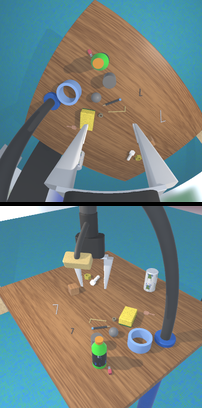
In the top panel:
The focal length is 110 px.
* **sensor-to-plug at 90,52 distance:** 401 millimeters
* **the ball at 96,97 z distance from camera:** 447 millimeters
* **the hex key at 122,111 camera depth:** 506 millimeters
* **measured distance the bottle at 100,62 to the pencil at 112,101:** 229 millimeters
